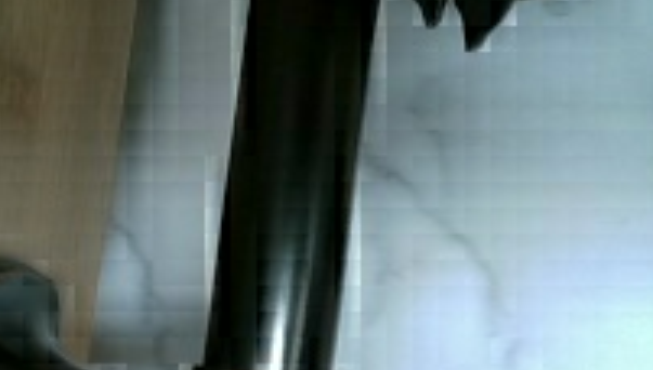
Query: Depth to pixel [615, 183], please.
A. 9.2 inches
B. 5.6 inches
C. 15.0 inches
D. 24.4 inches
Result: A
Query: Tell me the distance from the camera to pixel [417, 209].
A. 9.3 inches
B. 20.1 inches
C. 43.5 inches
D. 94.1 inches
Result: A
Query: Find the distance between pixel [131, 92] and the camera.
A. 17.2 inches
B. 9.6 inches
Result: B
Query: What's the range from the camera to pixel [566, 154]?
A. 9.3 inches
B. 4.4 inches
Result: A
Query: What depth does the camera see pixel [401, 60] at?
A. 16.2 inches
B. 9.4 inches
Result: B
